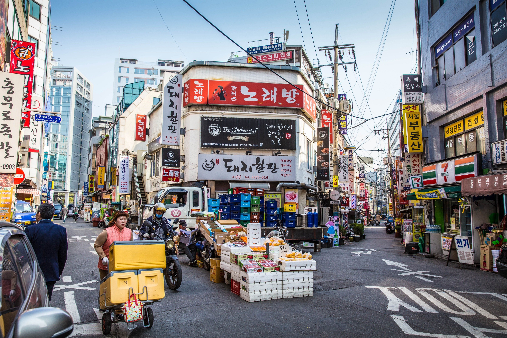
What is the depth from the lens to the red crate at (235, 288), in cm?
808.6
